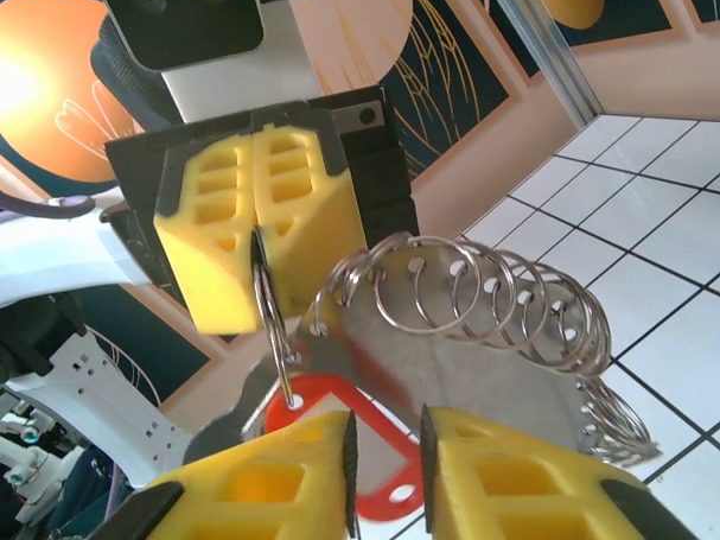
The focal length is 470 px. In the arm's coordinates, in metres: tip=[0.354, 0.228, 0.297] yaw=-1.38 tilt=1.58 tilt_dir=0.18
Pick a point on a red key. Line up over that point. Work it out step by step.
Red key: pixel (381, 436)
Going straight down, the gripper lands: below the picture
Error right in the picture ≈ -0.010 m
Error up in the picture ≈ 0.013 m
Picture right, in the arm's axes = (cos(yaw), sin(yaw)) = (cos(-1.38), sin(-1.38)) = (0.190, -0.982)
Picture up, in the arm's axes = (-sin(yaw), cos(yaw)) = (0.982, 0.190)
Move = error right * picture right + error up * picture up = -0.010 * (0.190, -0.982) + 0.013 * (0.982, 0.190) = (0.011, 0.012) m
Target = tip + move = (0.354, 0.228) + (0.011, 0.012) = (0.365, 0.240) m
Distance to move = sqrt(0.011^2 + 0.012^2) = 0.016 m
Lined up before moving (within 0.02 m)? 0.016 < 0.02, so yes
